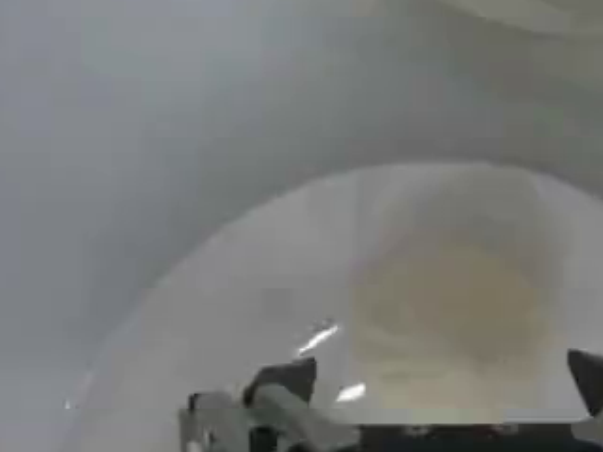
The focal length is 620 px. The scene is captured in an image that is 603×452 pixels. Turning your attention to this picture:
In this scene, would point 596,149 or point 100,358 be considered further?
point 596,149

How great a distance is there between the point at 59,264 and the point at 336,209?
0.109m

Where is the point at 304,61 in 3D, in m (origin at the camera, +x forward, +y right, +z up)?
(0.259, 0.002, 0.068)

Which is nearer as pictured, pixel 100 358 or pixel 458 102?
pixel 100 358

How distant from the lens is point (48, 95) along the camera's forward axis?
0.843 feet

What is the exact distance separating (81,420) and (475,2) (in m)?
0.226

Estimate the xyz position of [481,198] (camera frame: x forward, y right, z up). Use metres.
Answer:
(0.243, 0.074, 0.011)

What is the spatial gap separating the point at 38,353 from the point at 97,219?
0.055m

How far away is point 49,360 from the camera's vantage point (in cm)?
25.7

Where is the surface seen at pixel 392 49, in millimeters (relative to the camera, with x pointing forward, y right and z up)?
(260, 40, 75)

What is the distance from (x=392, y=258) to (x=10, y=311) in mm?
147

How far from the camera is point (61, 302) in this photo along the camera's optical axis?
10.12 inches

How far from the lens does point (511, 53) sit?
0.262 meters

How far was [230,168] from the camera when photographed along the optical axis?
0.846 ft

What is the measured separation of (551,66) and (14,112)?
222 mm

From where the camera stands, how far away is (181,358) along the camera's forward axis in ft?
0.797

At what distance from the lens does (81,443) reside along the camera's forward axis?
0.784 ft

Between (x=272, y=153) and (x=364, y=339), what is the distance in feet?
0.280

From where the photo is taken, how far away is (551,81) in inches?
10.31

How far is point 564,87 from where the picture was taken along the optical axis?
0.262m
